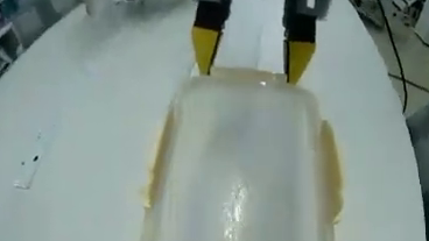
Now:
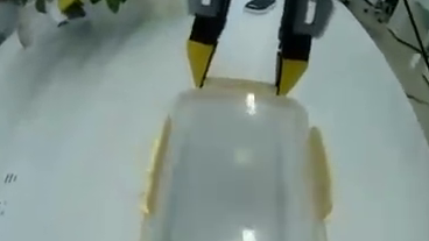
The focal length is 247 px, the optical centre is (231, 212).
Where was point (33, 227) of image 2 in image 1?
[101, 92]
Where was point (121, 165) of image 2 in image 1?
[165, 63]
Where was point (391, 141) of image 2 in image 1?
[346, 61]
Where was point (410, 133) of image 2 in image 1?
[368, 61]
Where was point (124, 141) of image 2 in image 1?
[168, 54]
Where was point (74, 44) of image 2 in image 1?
[132, 15]
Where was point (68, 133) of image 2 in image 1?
[132, 53]
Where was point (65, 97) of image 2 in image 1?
[130, 39]
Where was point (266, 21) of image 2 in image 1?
[270, 2]
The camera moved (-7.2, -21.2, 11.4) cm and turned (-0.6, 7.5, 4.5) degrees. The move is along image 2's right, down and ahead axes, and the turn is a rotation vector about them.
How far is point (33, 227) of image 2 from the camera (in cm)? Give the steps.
Same point in image 1: (101, 92)
Lens distortion: too large to triangulate
Depth by eye ≈ 20.5 cm
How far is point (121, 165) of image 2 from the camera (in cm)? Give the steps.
Same point in image 1: (165, 63)
Lens distortion: too large to triangulate
Depth by eye ≈ 23.7 cm
